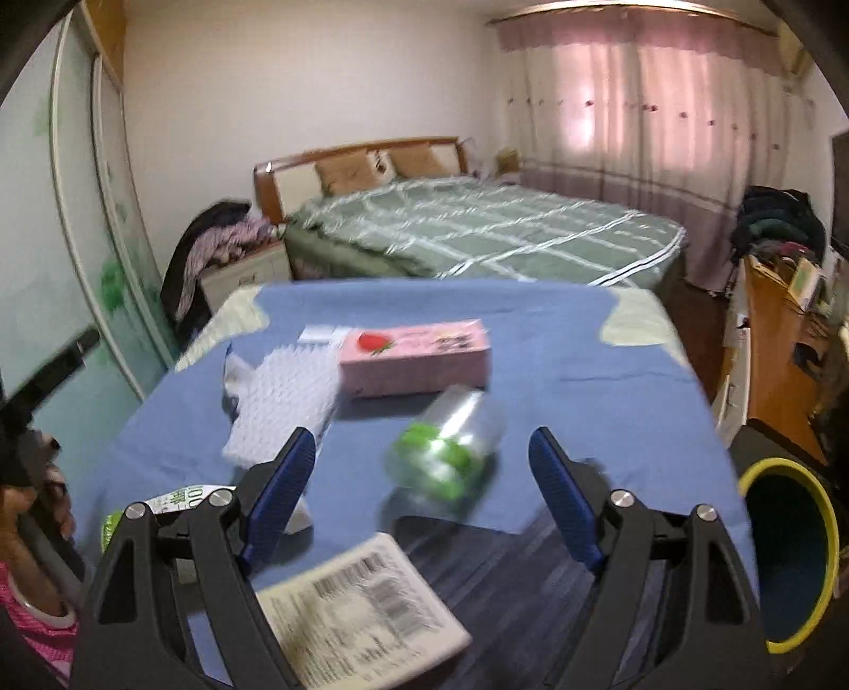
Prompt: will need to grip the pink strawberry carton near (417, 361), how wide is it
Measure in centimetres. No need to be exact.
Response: 6 centimetres

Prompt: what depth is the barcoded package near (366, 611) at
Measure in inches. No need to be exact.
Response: 4 inches

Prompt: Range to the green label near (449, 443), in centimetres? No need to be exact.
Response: 17 centimetres

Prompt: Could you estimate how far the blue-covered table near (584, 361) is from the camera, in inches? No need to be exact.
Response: 11 inches

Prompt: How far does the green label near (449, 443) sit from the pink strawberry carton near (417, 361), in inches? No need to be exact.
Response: 4 inches

